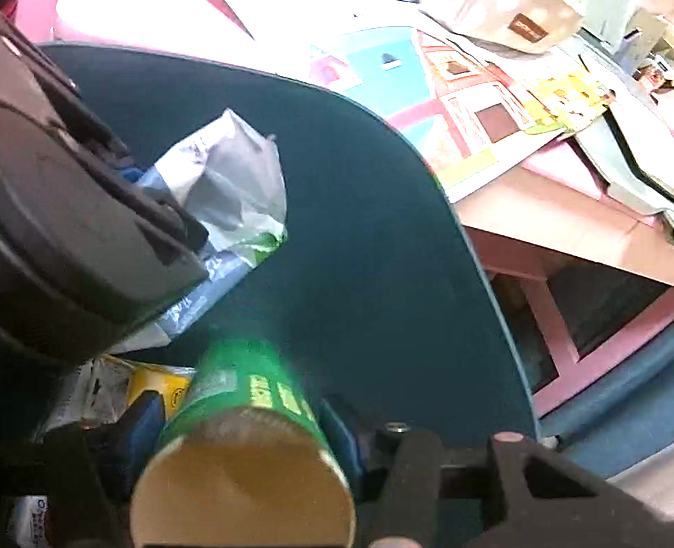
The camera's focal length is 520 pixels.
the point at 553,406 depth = 115 cm
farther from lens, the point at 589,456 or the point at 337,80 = The point at 589,456
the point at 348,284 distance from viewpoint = 28 cm
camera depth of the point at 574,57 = 50 cm
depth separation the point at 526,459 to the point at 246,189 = 8 cm
